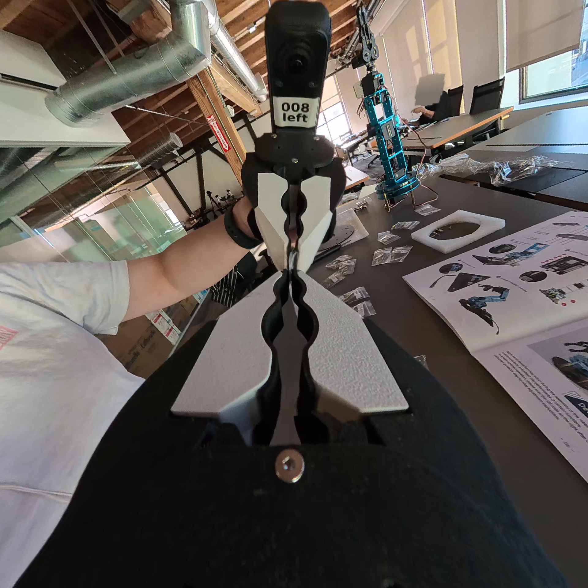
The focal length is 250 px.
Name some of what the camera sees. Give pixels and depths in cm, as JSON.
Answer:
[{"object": "booklet", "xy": [496, 302], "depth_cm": 31.0}]

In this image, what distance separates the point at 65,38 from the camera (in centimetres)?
278.7

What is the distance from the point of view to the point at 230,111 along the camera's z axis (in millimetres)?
4042

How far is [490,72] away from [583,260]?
572.6 cm

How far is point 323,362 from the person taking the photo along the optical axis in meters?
0.078

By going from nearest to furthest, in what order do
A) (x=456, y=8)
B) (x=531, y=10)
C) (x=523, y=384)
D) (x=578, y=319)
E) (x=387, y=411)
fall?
(x=387, y=411)
(x=523, y=384)
(x=578, y=319)
(x=531, y=10)
(x=456, y=8)

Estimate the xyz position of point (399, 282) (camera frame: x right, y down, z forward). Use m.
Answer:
(0.195, -0.021, 0.457)

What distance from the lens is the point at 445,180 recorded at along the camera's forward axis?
76.6cm

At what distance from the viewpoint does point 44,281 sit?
1.158 ft

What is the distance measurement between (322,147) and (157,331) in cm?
324.8

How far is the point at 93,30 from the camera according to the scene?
8.968 ft

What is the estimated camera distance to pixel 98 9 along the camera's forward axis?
255.7cm

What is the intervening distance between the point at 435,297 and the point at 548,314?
0.122 m

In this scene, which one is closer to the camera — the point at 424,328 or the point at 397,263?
the point at 424,328

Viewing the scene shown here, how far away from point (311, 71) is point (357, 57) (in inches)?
23.86

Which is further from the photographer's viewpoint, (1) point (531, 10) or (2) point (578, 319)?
(1) point (531, 10)

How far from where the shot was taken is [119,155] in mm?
3886

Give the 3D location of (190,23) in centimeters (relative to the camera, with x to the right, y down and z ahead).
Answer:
(-96.8, -252.5, 230.5)
